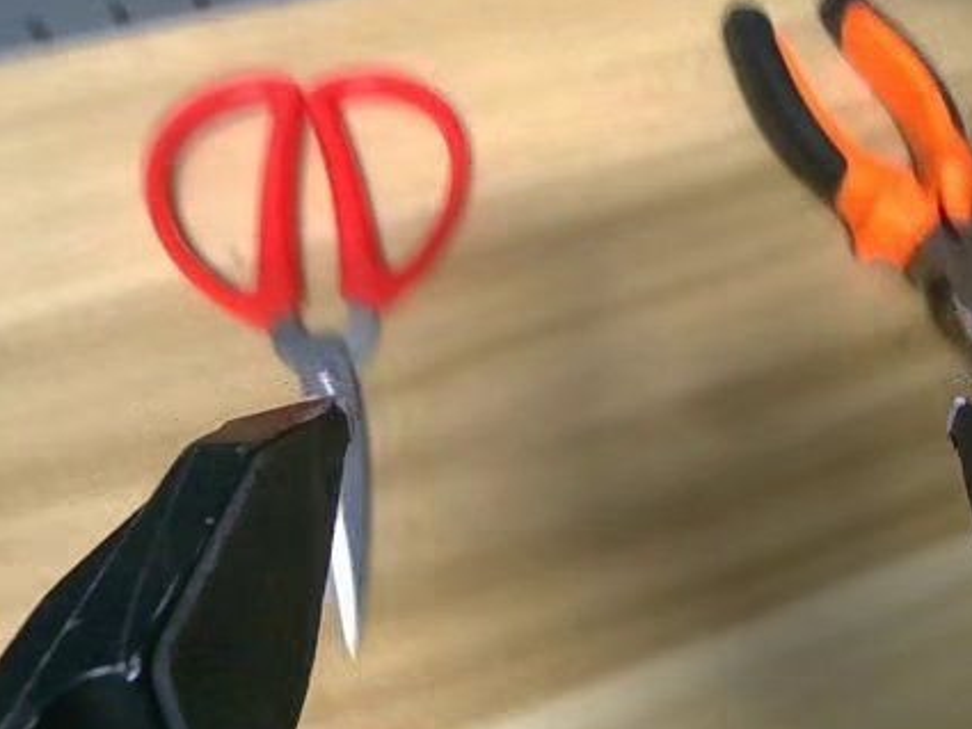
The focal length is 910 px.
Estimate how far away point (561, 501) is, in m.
0.21
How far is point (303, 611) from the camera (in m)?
0.09
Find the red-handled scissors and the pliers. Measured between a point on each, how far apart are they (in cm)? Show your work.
Red-handled scissors: at (323, 359), depth ≈ 22.2 cm
Pliers: at (909, 215), depth ≈ 24.3 cm
Offset across the image ≈ 15.7 cm
Depth offset = 24.3 − 22.2 = 2.1 cm
Straight-line distance = √(offset across the image² + depth offset²) = √(15.7² + 2.1²) = 15.8 cm
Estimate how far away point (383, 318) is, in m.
0.23
